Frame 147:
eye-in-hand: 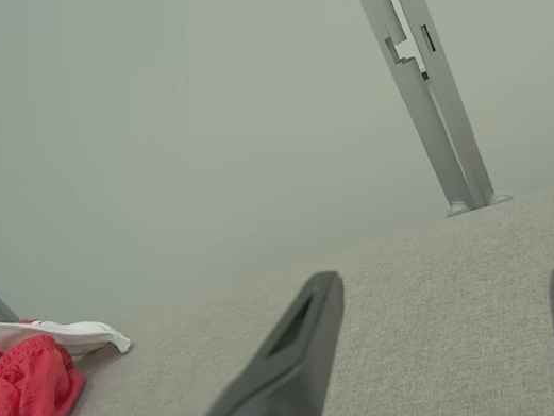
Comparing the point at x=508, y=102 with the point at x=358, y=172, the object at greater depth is the point at x=358, y=172.
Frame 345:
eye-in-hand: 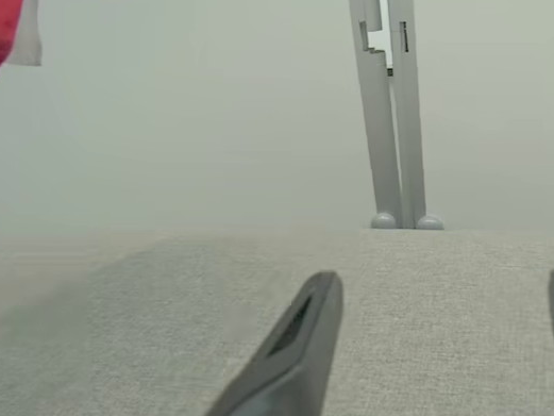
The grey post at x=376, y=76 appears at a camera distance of 69 cm.
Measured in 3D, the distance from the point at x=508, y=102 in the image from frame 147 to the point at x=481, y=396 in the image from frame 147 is 53 cm.
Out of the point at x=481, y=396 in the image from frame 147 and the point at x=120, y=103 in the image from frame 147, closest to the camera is the point at x=481, y=396 in the image from frame 147.
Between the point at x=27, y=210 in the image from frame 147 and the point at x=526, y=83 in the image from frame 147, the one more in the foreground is the point at x=526, y=83 in the image from frame 147.
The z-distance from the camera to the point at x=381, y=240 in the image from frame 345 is 42 cm.
